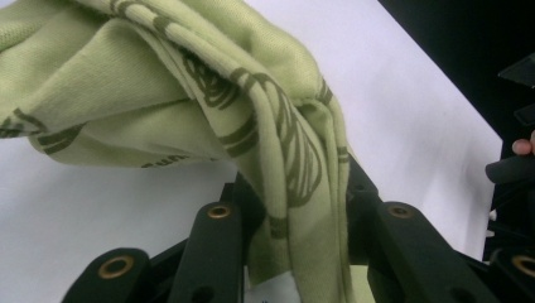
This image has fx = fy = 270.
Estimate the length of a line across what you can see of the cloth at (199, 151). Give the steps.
Real span ~ 9.2 cm
Edges: (43, 151), (347, 151)
Span in the image = 347 - 43 = 304 px
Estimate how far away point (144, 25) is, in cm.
6.5
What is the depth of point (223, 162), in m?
0.188
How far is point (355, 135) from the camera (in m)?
0.263
